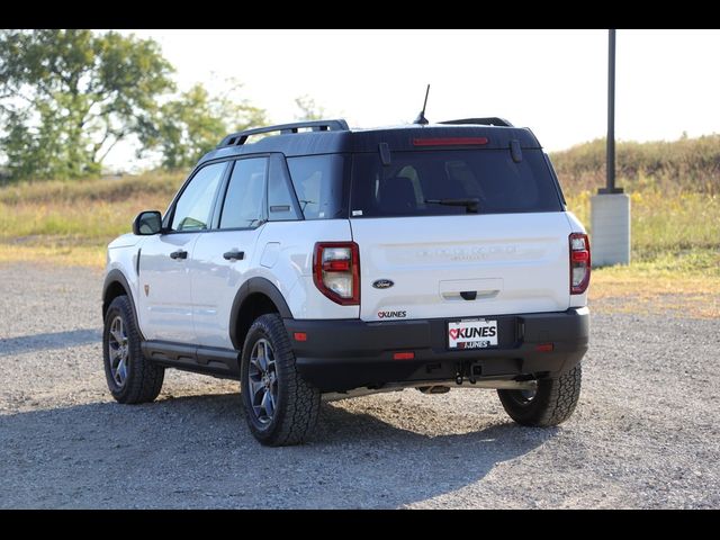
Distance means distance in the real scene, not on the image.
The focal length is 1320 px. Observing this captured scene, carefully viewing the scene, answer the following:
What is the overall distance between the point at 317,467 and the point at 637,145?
137 feet

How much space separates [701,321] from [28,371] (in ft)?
26.6

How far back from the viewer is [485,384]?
8328 mm

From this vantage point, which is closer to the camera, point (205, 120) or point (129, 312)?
point (129, 312)

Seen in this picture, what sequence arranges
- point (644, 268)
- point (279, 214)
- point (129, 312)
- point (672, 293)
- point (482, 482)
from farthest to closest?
point (644, 268) > point (672, 293) > point (129, 312) > point (279, 214) > point (482, 482)

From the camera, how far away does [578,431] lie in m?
8.66

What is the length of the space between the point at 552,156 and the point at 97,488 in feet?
142

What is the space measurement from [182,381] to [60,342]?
372 centimetres

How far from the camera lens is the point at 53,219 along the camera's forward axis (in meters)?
44.8

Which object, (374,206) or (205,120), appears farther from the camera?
(205,120)

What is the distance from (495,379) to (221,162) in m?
2.66

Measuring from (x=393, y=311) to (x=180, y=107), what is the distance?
65.0m

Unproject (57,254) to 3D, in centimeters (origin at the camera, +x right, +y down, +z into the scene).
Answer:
(-806, -41, 3528)

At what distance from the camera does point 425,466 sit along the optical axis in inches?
298

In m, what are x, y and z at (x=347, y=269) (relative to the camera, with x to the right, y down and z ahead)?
(-0.08, 0.00, 7.70)

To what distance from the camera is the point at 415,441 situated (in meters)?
8.45

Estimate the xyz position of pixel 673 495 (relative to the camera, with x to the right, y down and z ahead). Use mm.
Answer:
(1596, 1149, 6734)

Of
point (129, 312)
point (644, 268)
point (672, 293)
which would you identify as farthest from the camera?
point (644, 268)

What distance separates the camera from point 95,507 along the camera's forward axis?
6684mm

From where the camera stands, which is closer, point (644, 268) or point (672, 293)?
point (672, 293)

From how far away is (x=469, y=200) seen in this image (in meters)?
8.05

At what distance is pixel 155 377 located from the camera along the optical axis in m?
10.4

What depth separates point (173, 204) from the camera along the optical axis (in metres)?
10.1
